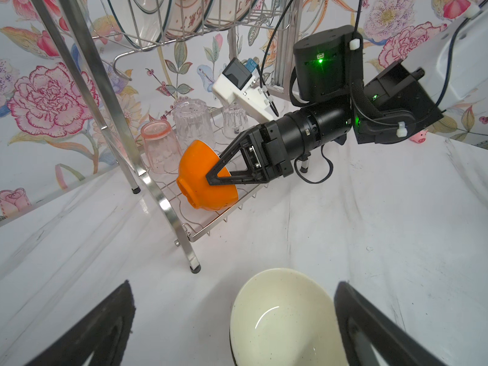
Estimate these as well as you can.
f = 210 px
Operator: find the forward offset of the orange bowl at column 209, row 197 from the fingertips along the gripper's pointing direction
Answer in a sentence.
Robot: That'd be 18.6 cm.
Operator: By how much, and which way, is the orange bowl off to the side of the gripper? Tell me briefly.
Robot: 3.1 cm left, approximately.
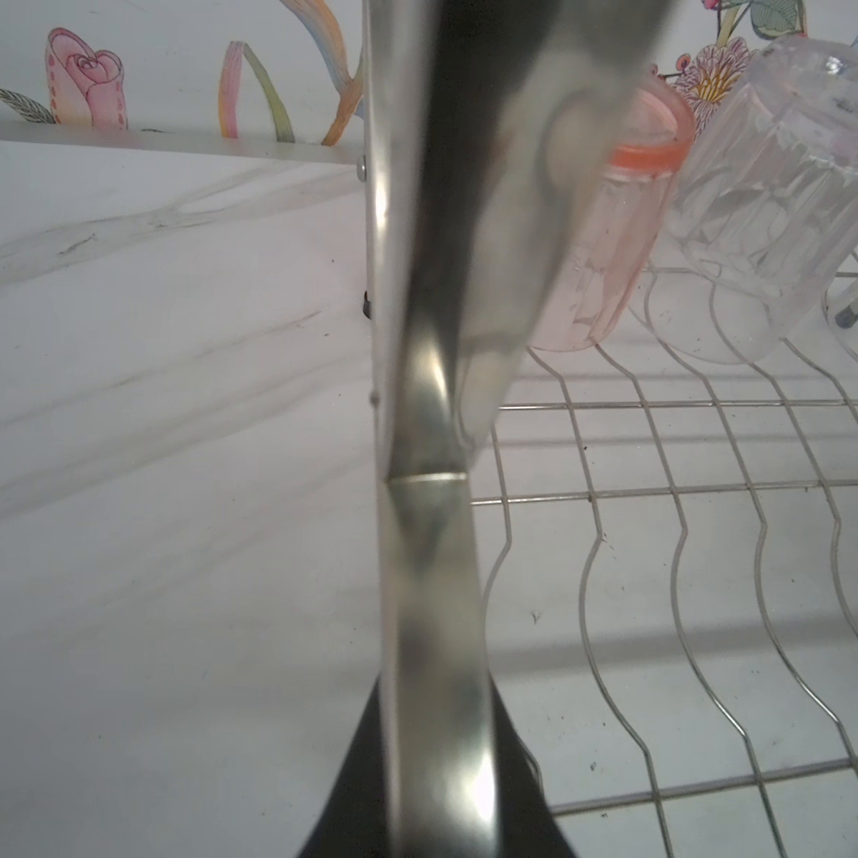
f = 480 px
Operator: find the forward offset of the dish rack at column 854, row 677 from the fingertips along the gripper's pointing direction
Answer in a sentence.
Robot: That'd be 7.5 cm.
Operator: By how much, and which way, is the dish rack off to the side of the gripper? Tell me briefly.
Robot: 18.2 cm right, approximately.
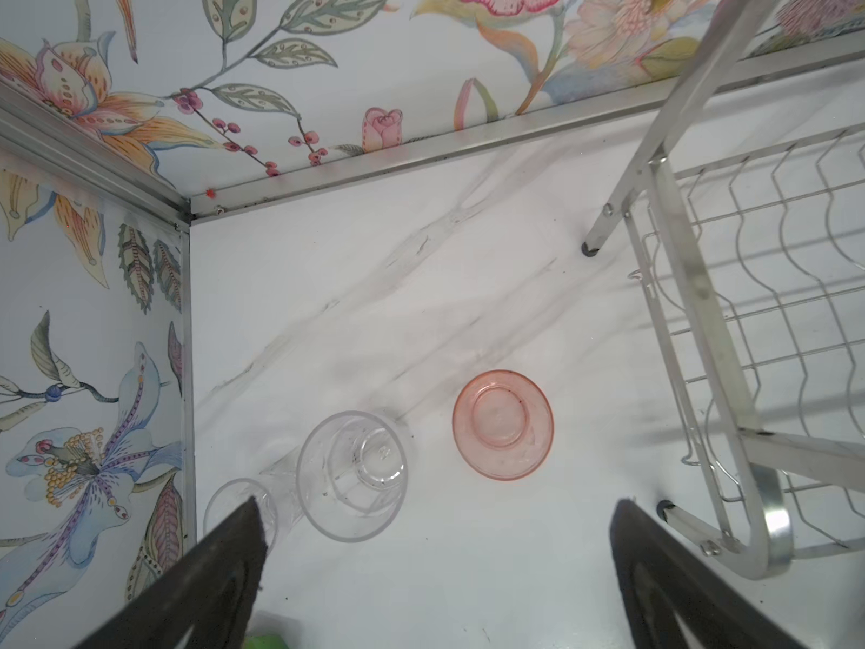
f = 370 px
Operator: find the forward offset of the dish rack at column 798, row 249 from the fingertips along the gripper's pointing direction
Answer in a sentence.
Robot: That'd be 25.9 cm.
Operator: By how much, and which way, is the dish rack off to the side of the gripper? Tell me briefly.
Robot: 33.5 cm right, approximately.
